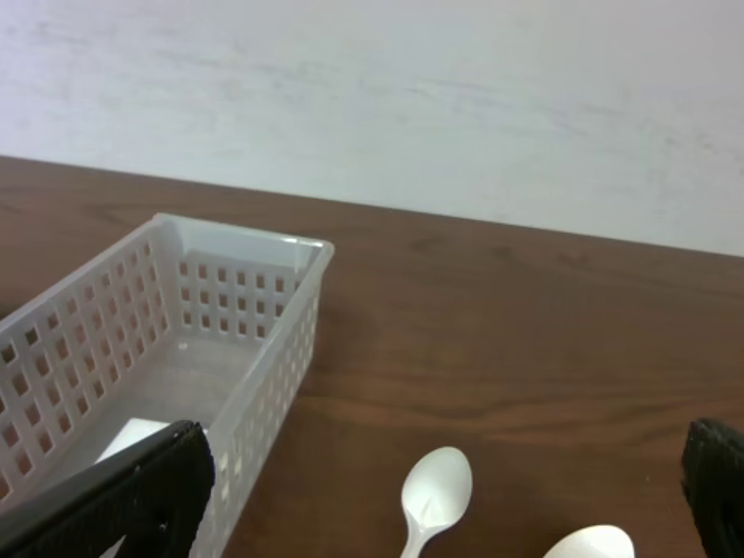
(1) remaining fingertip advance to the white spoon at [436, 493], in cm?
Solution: 13.5 cm
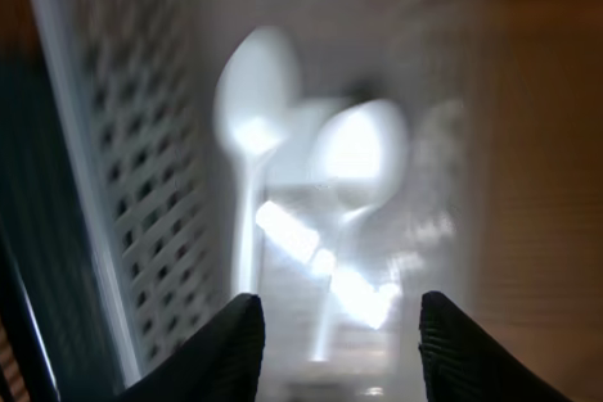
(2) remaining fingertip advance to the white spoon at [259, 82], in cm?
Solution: 14.4 cm
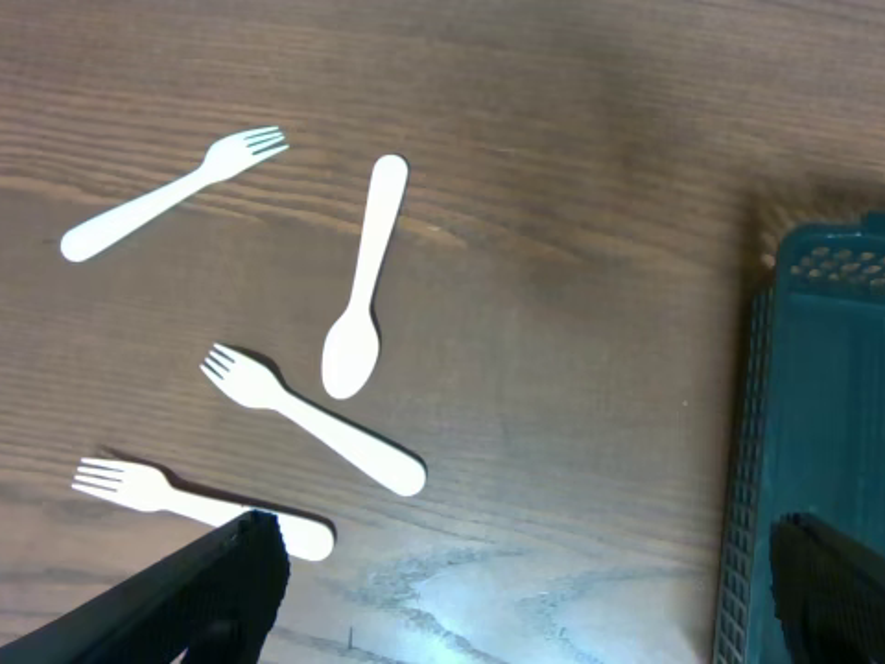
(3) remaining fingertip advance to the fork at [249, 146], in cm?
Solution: 34.1 cm
